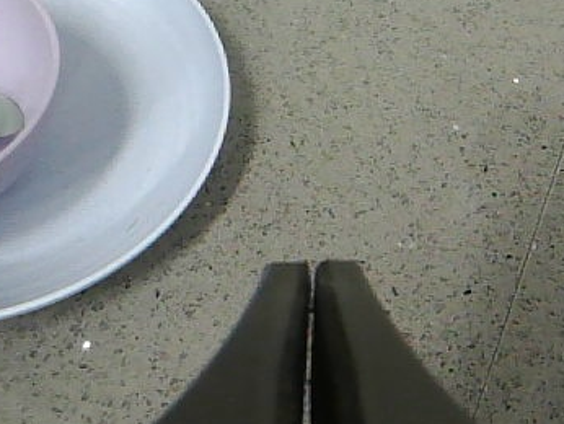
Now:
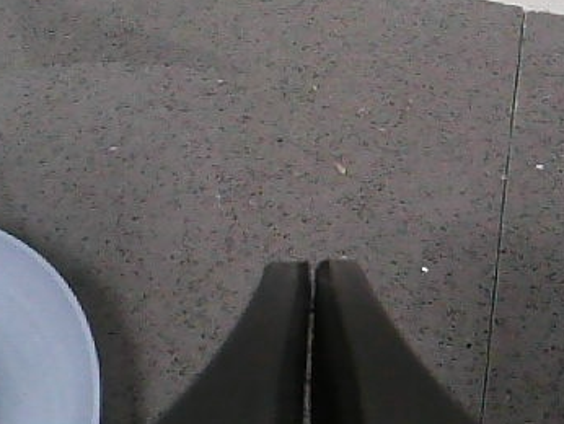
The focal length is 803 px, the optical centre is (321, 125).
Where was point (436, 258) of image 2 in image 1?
[527, 74]
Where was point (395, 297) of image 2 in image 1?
[484, 97]
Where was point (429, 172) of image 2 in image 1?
[535, 2]
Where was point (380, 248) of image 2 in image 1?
[478, 56]
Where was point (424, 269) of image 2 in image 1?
[515, 81]
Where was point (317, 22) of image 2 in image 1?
out of view
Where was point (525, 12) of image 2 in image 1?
out of view
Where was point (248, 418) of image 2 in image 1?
on the gripper
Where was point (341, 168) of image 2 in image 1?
out of view
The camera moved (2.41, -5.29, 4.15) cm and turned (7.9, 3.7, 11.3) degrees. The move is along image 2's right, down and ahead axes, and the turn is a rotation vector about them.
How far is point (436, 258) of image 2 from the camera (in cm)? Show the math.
Match in image 1: (527, 74)
Lens distortion: small
Without the rotation = (527, 74) rotated by (-7.9, -3.7, -11.3) degrees = (469, 150)
Parallax in y = 150 - 258 = -108 px
Pixels from centre = 150 - 125 = 25 px
Depth = (focal length × move down - pixels from centre × move ahead) / parallax = (803 × (-5.29) - 25 × 4.15) / (-108) = (-4247.87 - 103.75) / (-108) = -4351.62 / (-108) = 40.3 cm
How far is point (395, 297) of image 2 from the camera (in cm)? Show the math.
Match in image 1: (484, 97)
Lens distortion: small
Without the rotation = (484, 97) rotated by (-7.9, -3.7, -11.3) degrees = (433, 181)
Parallax in y = 181 - 297 = -116 px
Pixels from centre = 181 - 125 = 56 px
Depth = (focal length × move down - pixels from centre × move ahead) / parallax = (803 × (-5.29) - 56 × 4.15) / (-116) = (-4247.87 - 232.4) / (-116) = -4480.27 / (-116) = 38.6 cm
